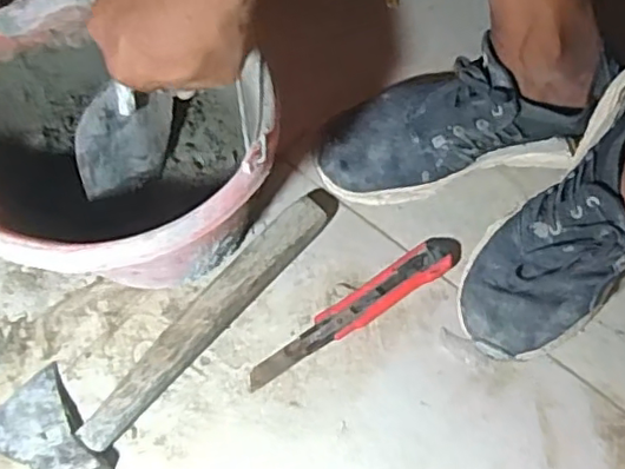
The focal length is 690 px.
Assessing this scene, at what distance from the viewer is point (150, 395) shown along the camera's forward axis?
577mm

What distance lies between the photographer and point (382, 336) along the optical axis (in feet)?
1.932

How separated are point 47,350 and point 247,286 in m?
0.178

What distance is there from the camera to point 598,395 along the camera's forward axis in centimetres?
54.4

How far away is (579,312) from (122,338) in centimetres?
38.9

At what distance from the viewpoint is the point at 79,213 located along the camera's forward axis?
1.911ft

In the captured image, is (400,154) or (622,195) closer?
(622,195)

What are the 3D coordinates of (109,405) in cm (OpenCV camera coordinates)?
(-16.0, 13.8, 57.0)

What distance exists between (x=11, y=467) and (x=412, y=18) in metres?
0.563

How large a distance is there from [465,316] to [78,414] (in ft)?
1.076

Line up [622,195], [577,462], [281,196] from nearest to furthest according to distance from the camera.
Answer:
[622,195]
[577,462]
[281,196]

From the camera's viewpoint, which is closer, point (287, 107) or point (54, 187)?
point (54, 187)

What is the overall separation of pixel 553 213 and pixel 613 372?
0.153 meters

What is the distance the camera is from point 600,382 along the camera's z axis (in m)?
0.549

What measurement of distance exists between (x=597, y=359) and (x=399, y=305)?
176 millimetres

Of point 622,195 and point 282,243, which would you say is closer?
point 622,195

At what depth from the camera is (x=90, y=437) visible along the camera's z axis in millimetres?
564

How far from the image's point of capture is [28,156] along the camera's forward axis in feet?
1.963

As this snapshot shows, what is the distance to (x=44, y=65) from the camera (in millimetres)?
603

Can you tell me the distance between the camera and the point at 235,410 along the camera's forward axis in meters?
0.579

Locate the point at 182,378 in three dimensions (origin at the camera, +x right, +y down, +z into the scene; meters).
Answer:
(-0.108, 0.123, 0.596)

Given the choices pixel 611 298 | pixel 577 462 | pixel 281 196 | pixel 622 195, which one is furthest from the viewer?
pixel 281 196

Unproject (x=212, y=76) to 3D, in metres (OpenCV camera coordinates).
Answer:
(-0.055, -0.090, 0.413)
